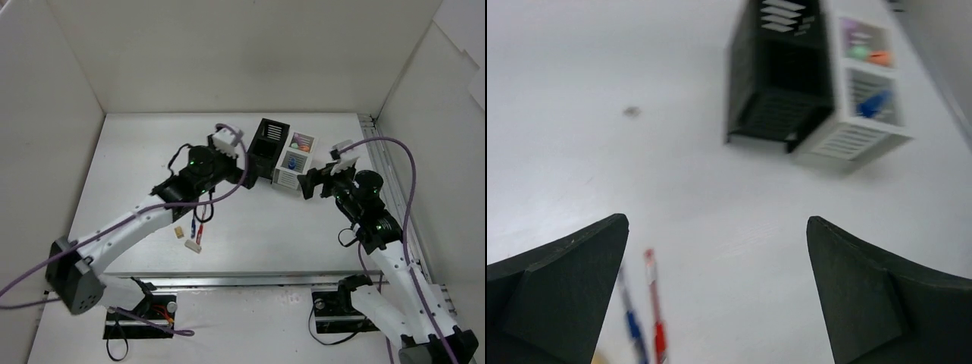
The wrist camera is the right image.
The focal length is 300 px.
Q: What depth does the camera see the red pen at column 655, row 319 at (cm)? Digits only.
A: 34.4
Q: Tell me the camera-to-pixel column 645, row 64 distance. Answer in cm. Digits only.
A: 46.3
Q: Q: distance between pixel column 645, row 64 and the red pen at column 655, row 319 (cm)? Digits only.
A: 36.9
